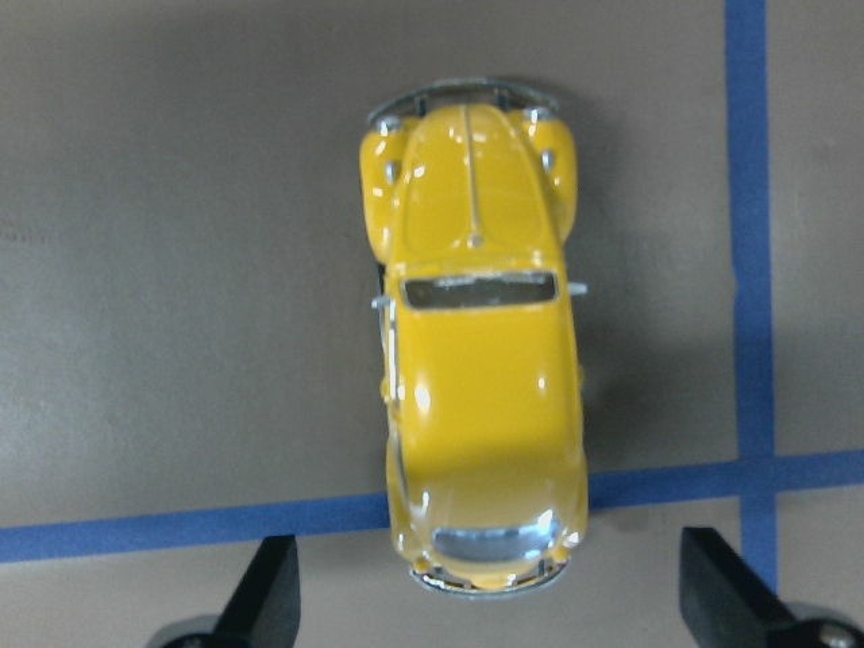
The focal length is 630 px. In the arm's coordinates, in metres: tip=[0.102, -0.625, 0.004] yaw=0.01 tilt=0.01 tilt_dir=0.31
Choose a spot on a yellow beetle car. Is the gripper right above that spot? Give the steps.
Yellow beetle car: at (469, 176)
Spot straight below the gripper: (484, 551)
Offset right in the image ~ -0.003 m
Offset up in the image ~ 0.091 m
Image right, in the arm's axes = (cos(yaw), sin(yaw)) = (cos(0.01), sin(0.01)) = (1.000, 0.010)
Image up, in the arm's axes = (-sin(yaw), cos(yaw)) = (-0.010, 1.000)
Move = offset right * image right + offset up * image up = -0.003 * (1.000, 0.010) + 0.091 * (-0.010, 1.000) = (-0.004, 0.091) m
Goal = tip + move = (0.102, -0.625) + (-0.004, 0.091) = (0.098, -0.534) m
Distance to move = sqrt((-0.004)**2 + 0.091**2) = 0.091 m
Lined up (within 0.02 m)? 0.091 >= 0.02, so no
